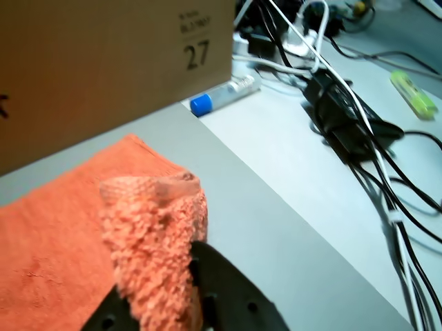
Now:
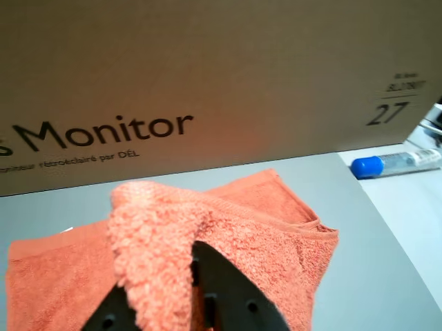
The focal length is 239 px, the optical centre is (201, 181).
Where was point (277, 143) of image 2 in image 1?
[117, 105]
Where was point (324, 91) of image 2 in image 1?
[125, 44]
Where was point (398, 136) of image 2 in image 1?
[222, 74]
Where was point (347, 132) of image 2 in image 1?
[174, 80]
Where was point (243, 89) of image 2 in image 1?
[41, 56]
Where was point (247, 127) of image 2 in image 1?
[74, 95]
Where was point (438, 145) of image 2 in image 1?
[259, 73]
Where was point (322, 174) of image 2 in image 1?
[170, 121]
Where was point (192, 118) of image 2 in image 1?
[5, 98]
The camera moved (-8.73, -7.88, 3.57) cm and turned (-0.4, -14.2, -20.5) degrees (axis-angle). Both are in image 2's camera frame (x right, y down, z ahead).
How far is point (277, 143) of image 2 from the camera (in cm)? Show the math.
Match in image 1: (117, 105)
Lens distortion: small
Without the rotation = (117, 105) rotated by (0.4, 14.2, 20.5) degrees = (208, 93)
Parallax in x = 208 - 277 = -69 px
Pixels from centre = 208 - 201 = 7 px
Depth = (focal length · move right - pixels from centre · move ahead) / parallax = (239 · (-8.73) - 7 · 3.57) / (-69) = (-2086.47 - 24.99) / (-69) = -2111.46 / (-69) = 30.6 cm
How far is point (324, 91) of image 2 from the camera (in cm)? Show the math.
Match in image 1: (125, 44)
Lens distortion: small
Without the rotation = (125, 44) rotated by (0.4, 14.2, 20.5) degrees = (237, 37)
Parallax in x = 237 - 324 = -87 px
Pixels from centre = 237 - 201 = 36 px
Depth = (focal length · move right - pixels from centre · move ahead) / parallax = (239 · (-8.73) - 36 · 3.57) / (-87) = (-2086.47 - 128.52) / (-87) = -2214.99 / (-87) = 25.5 cm
